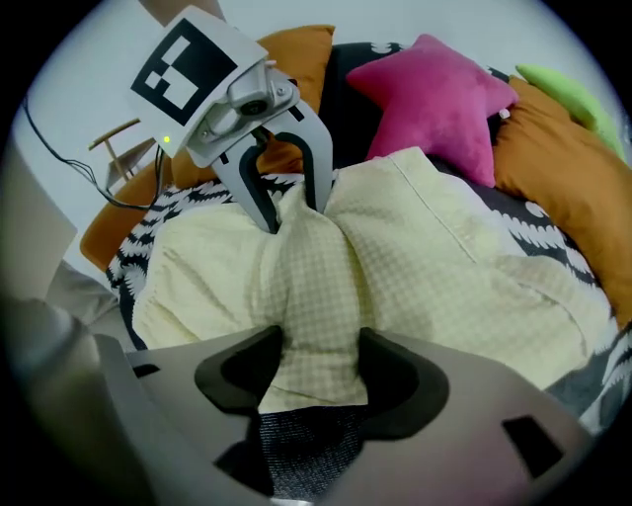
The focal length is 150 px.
**Question:** Which has the larger distance to the camera, the surface at x=334, y=296 or the surface at x=439, y=151? Answer in a sentence.
**Answer:** The surface at x=439, y=151 is the more distant one.

**Question:** Which sits closer to the camera, the surface at x=210, y=173 or the surface at x=262, y=214, in this frame? Tell me briefly.
**Answer:** Going with the surface at x=262, y=214.

**Question:** What's the distance from my viewpoint to the surface at x=339, y=323? Answer in centimetres. Tell me briefly.
**Answer:** Somewhere near 9.0 centimeters.

**Question:** How much distance separates the camera from the surface at x=353, y=270? Answer in centimetres. Tell me briefly.
**Answer:** About 10.5 centimeters from the camera.

**Question:** Depth reading at the surface at x=313, y=126? Answer in centimetres. Answer in a sentence.
**Answer:** The depth is 10.3 centimeters.

